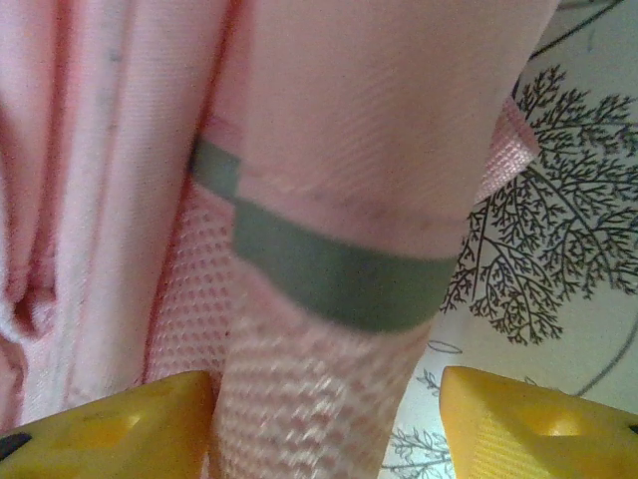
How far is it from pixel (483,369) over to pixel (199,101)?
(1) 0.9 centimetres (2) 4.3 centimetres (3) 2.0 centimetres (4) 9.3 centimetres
(4) 9.3 centimetres
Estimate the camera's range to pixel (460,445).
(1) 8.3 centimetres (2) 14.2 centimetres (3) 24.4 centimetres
(1) 8.3 centimetres
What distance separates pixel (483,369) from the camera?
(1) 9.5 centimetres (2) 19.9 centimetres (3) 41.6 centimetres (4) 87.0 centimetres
(1) 9.5 centimetres
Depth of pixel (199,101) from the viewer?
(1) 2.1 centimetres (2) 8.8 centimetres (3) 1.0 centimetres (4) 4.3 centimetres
(2) 8.8 centimetres
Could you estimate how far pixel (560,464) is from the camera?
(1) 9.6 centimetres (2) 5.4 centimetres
(2) 5.4 centimetres
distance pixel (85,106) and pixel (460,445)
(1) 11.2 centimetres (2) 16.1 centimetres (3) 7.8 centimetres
(1) 11.2 centimetres
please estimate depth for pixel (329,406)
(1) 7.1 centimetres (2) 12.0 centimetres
(1) 7.1 centimetres
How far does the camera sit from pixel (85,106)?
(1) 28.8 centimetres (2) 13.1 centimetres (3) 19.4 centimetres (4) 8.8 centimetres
(4) 8.8 centimetres
